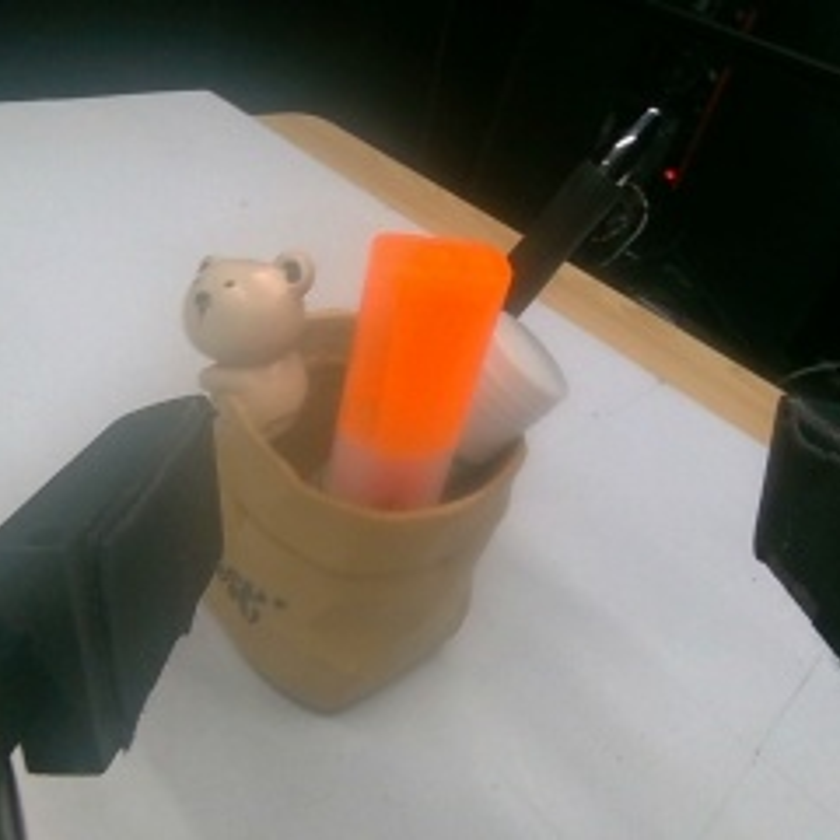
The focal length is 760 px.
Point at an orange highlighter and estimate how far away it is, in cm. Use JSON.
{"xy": [439, 278], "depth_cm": 12.6}
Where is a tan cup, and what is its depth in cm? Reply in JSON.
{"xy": [341, 593], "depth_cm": 16.8}
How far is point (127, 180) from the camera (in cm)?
41.4
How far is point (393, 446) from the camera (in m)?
0.147
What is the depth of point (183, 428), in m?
0.088
